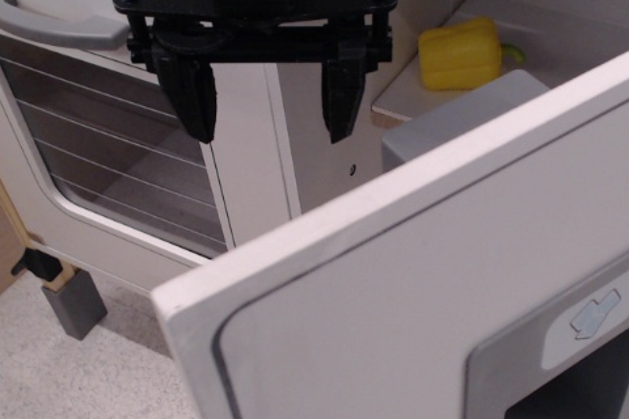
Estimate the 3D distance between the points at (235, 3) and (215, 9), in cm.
0.8
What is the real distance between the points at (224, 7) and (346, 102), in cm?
6.2
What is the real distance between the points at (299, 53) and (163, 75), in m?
0.052
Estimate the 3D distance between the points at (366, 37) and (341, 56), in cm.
1.6
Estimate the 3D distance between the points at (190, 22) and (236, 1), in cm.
3.8
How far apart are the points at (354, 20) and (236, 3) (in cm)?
4.6
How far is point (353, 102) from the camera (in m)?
0.319
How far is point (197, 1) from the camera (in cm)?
28.9
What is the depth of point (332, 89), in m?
0.312
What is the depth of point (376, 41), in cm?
30.7
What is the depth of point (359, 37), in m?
0.302
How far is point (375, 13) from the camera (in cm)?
29.2
